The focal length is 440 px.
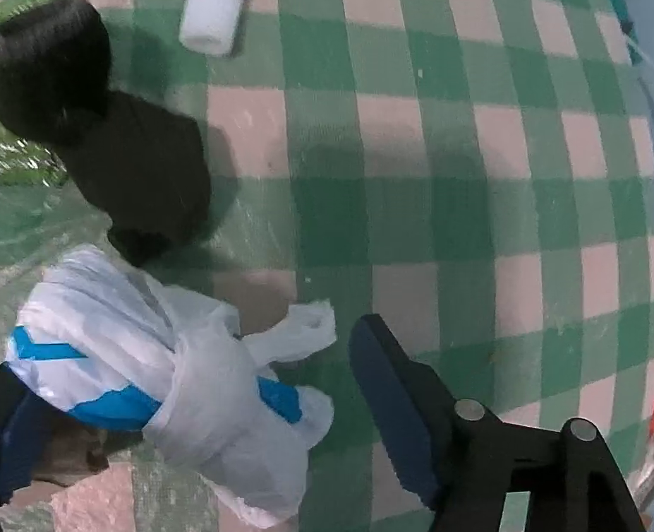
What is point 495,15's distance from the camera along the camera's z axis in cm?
18.9

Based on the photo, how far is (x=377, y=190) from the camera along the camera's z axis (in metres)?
0.167

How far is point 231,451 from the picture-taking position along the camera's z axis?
0.099m

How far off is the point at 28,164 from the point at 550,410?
0.249m

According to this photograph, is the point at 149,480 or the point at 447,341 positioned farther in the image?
the point at 447,341

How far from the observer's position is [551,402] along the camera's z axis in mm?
190

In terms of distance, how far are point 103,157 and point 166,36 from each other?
0.065 metres

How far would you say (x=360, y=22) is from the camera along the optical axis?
0.167m

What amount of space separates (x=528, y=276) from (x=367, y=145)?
0.096 m

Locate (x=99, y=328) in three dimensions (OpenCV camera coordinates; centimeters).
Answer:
(-4.7, 1.4, 8.2)

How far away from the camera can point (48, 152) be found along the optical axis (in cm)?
12.0

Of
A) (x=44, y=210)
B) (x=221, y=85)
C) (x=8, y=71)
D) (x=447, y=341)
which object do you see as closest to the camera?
(x=8, y=71)

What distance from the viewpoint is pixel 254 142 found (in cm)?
15.2

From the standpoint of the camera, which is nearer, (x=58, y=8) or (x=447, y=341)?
(x=58, y=8)

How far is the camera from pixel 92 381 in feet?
0.257

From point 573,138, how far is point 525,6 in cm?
7.5

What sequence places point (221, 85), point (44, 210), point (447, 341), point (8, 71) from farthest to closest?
point (447, 341), point (221, 85), point (44, 210), point (8, 71)

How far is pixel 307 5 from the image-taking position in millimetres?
159

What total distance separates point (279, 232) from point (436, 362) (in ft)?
0.273

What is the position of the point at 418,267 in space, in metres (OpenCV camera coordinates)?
(0.037, 0.001, 0.171)

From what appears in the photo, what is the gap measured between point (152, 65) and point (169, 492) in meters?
0.156

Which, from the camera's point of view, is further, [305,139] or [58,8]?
[305,139]

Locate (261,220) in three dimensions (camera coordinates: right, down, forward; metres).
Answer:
(-0.023, -0.016, 0.152)
